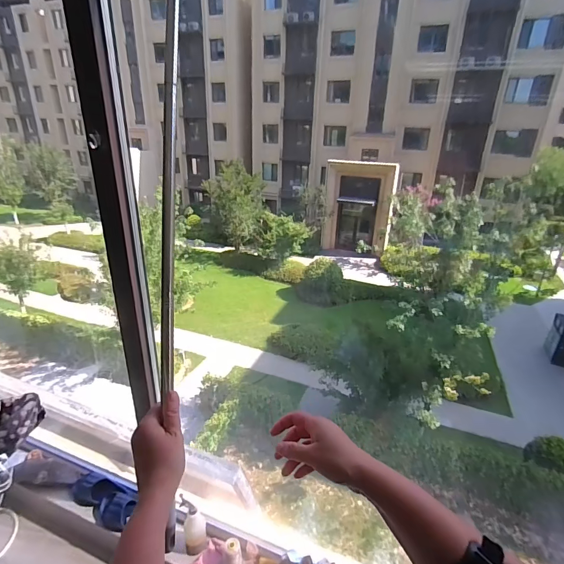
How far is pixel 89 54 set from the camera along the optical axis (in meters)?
0.807

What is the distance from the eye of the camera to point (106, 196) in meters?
0.937

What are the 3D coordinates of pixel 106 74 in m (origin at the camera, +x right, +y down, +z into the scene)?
(-0.418, -0.494, 0.830)

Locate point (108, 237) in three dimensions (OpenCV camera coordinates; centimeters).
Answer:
(-49.9, -12.6, 99.7)

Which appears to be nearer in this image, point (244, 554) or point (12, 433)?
point (244, 554)

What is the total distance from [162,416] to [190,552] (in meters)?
1.220

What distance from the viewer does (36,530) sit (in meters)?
1.466

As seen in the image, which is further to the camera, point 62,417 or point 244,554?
point 62,417

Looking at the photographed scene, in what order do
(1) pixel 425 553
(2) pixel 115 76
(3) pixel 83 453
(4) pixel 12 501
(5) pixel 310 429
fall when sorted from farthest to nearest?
(3) pixel 83 453 → (4) pixel 12 501 → (2) pixel 115 76 → (5) pixel 310 429 → (1) pixel 425 553

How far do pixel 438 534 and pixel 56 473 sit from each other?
169.4 cm

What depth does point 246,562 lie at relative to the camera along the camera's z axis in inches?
49.62

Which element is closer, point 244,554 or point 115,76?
point 115,76

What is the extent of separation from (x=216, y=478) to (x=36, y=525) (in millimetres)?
796

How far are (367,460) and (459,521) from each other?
107mm

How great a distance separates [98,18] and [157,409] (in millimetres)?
866

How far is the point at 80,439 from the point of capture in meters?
1.904

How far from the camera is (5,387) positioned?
7.018ft

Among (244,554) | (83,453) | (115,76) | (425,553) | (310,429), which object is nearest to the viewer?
(425,553)

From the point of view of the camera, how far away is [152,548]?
39.0 cm

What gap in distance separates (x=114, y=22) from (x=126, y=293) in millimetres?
703

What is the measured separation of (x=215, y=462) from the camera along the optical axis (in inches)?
57.72

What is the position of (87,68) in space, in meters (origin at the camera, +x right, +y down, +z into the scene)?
(-0.458, -0.500, 0.818)

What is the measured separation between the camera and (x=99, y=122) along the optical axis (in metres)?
0.863
